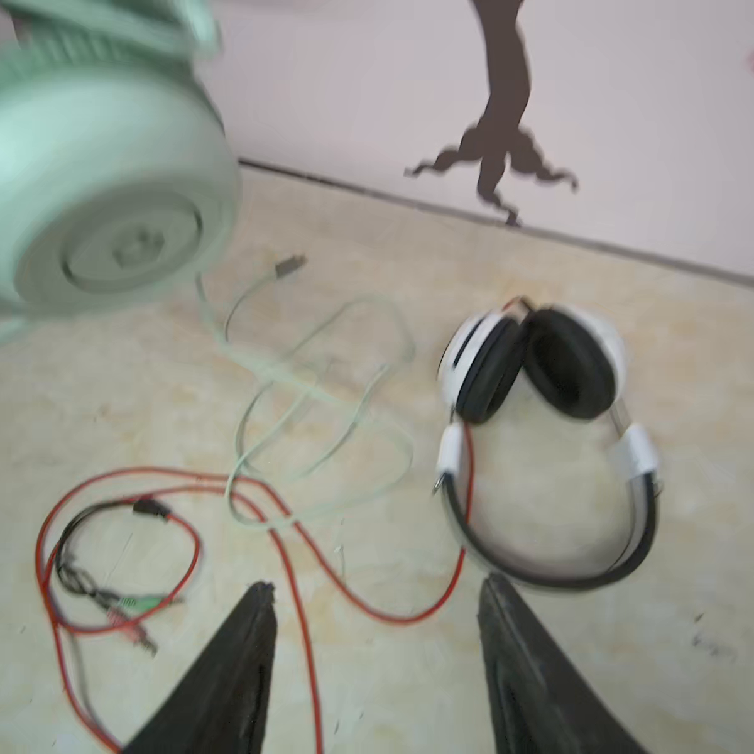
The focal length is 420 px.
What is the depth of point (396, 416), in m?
0.418
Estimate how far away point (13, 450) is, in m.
0.414
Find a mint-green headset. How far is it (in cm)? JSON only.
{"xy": [77, 168], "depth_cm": 12.6}
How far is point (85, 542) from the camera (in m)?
0.355
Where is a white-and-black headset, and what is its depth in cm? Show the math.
Pixel: (567, 347)
Edges: (441, 442), (652, 444)
Apparent size = √((652 - 441)² + (444 - 442)²) = 211 px
Actual size ≈ 16.2 cm
Depth = focal length · actual size / apparent size = 420 · 16.2 / 211 = 32.2 cm
